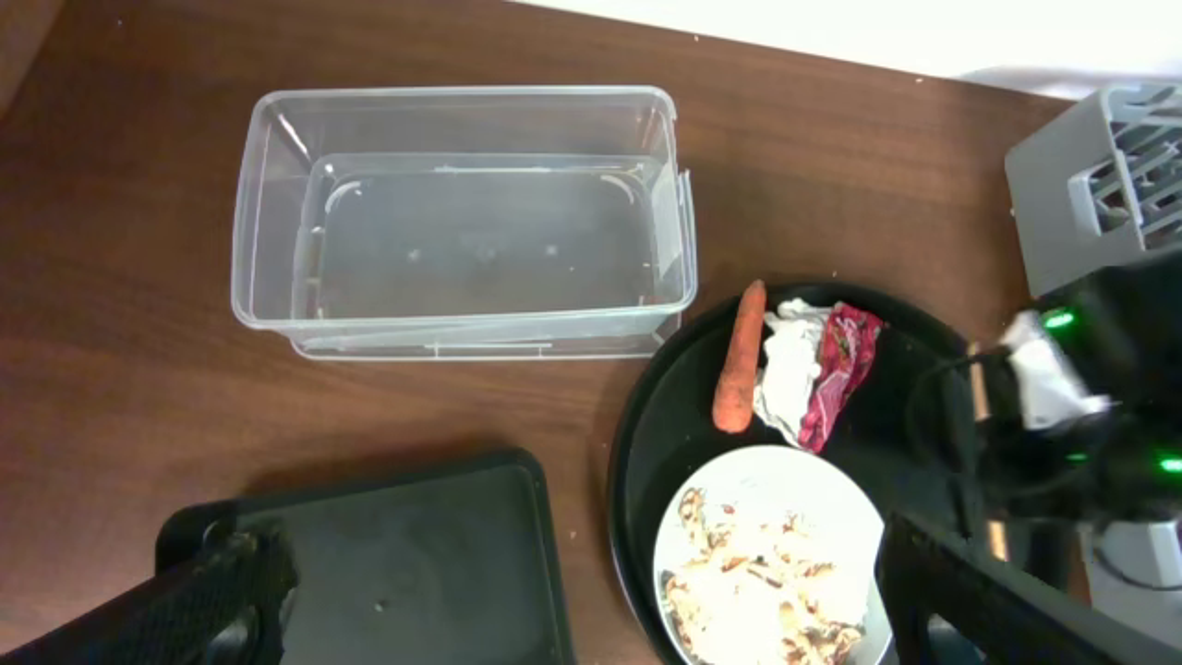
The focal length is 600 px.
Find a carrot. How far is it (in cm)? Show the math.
Location: (739, 351)
Opposite edges: (729, 433), (748, 287)
Span in the image = √((748 − 729)² + (433 − 287)²) = 147 px
Real span ≈ 12.2 cm
Depth = focal length × real span ÷ span in the image = 600 × 12.2 ÷ 147 = 49.8 cm
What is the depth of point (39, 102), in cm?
54.9
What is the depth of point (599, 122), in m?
0.511
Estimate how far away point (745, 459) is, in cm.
47.5
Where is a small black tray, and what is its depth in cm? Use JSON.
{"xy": [409, 573], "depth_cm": 44.8}
